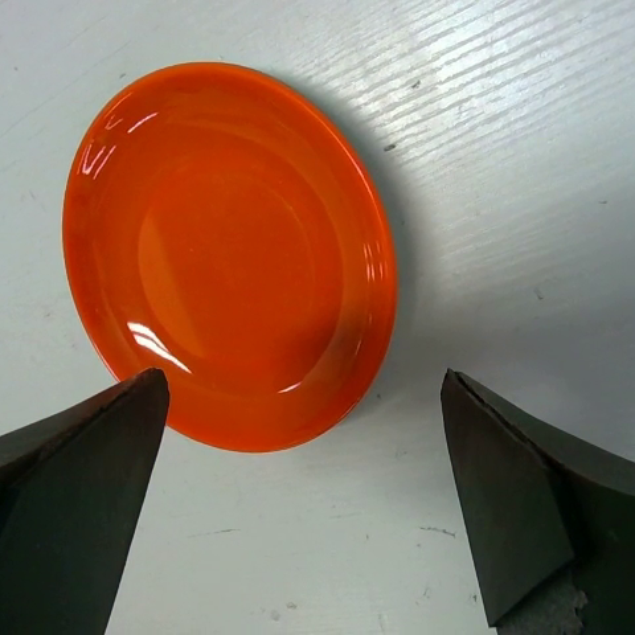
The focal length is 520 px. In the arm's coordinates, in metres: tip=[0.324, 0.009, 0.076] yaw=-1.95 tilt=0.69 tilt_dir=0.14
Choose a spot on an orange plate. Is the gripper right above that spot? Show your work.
Orange plate: pixel (234, 258)
Where the gripper would land: (358, 334)
Gap right in the picture ≈ -0.058 m
Gap up in the picture ≈ 0.022 m
Picture right, in the arm's axes = (cos(yaw), sin(yaw)) = (cos(-1.95), sin(-1.95)) = (-0.370, -0.929)
Picture up, in the arm's axes = (-sin(yaw), cos(yaw)) = (0.929, -0.370)
Move = gap right * picture right + gap up * picture up = -0.058 * (-0.370, -0.929) + 0.022 * (0.929, -0.370) = (0.042, 0.046) m
Goal = tip + move = (0.324, 0.009) + (0.042, 0.046) = (0.366, 0.055) m
Distance to move = sqrt(0.042^2 + 0.046^2) = 0.062 m
Lined up (within 0.02 m)? 0.062 >= 0.02, so no
